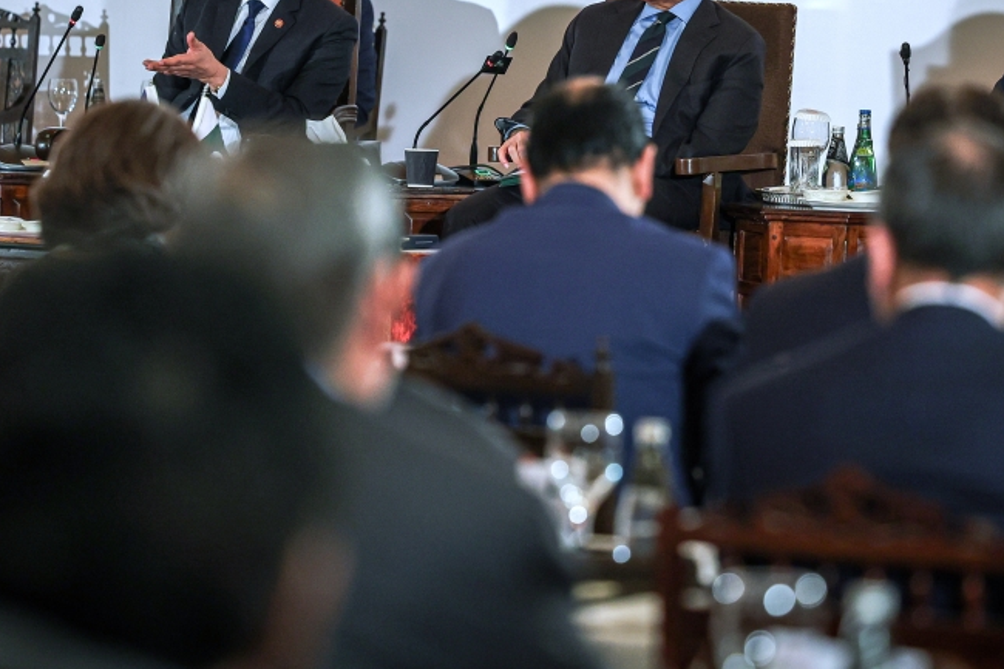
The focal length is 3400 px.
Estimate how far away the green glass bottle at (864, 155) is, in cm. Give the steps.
Edge pixels: (860, 109), (866, 190)
Actual size ≈ 26.5 cm
Size in the image = sqrt((866 - 860)^2 + (190 - 109)^2) = 81 px
Distance = focal length * actual size / size in the image = 3400 * 26.5 / 81 = 1112.3 cm
